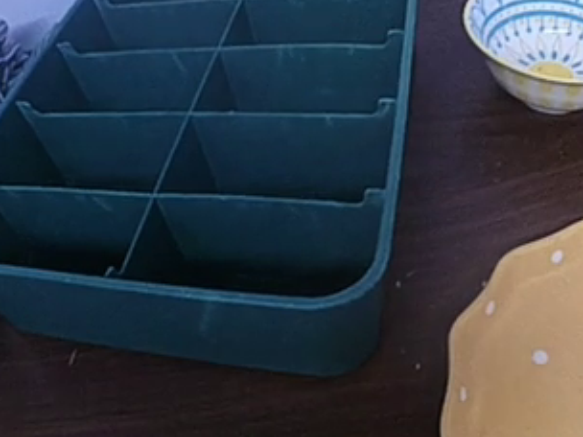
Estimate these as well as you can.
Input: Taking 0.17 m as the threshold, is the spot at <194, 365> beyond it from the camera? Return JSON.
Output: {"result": true}
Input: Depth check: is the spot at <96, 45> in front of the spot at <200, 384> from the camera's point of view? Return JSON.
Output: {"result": false}
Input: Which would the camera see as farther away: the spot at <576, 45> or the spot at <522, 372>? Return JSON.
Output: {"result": "spot at <576, 45>"}
